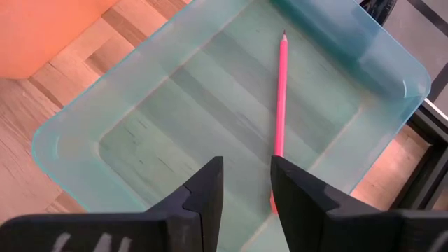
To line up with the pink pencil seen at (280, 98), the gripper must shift right.
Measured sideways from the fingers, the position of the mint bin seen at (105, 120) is 128 mm to the left.
